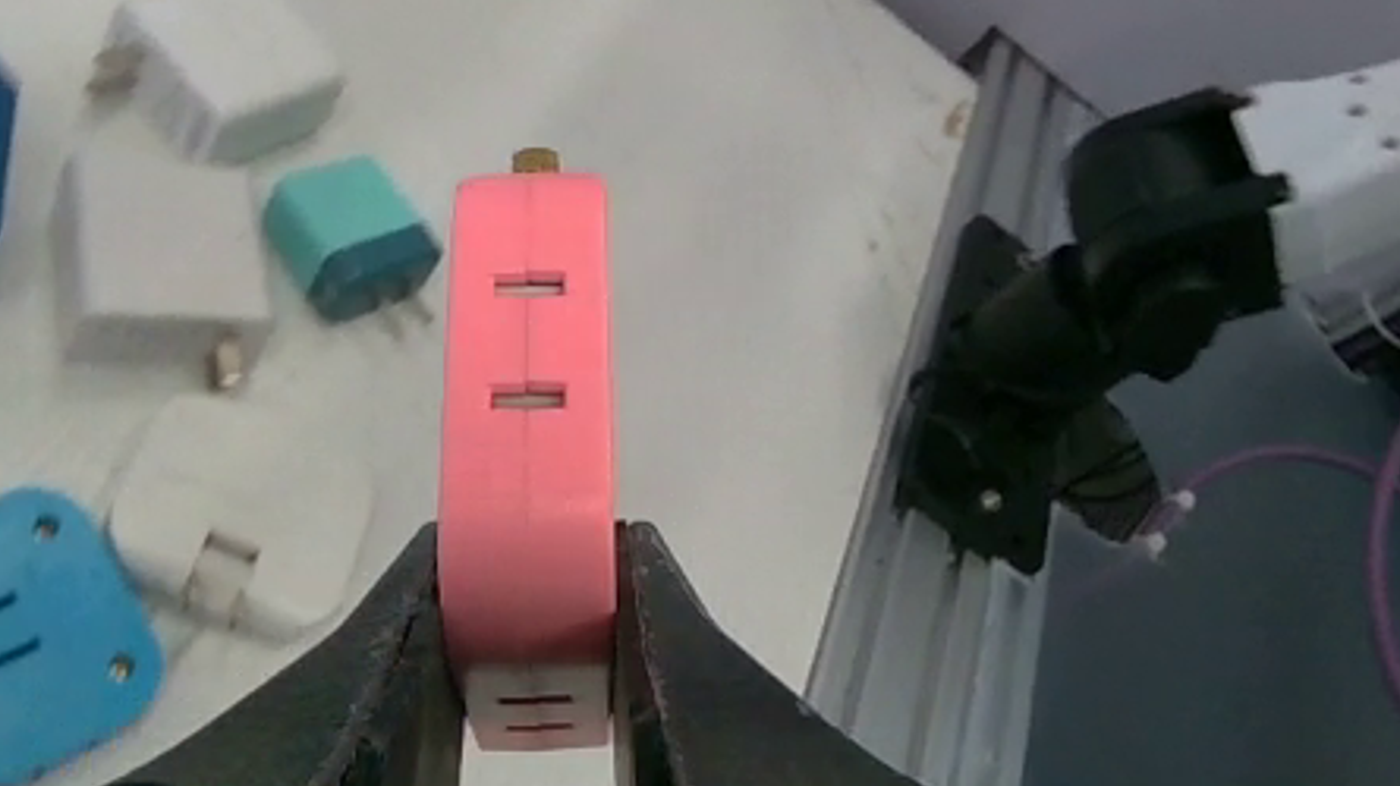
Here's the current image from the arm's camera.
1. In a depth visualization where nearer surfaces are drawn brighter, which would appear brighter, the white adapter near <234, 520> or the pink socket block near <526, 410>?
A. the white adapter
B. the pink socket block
B
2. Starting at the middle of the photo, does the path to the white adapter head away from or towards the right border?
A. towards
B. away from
B
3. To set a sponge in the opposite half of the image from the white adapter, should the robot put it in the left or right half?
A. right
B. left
A
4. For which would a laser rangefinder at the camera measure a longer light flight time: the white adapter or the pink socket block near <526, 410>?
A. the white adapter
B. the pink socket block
A
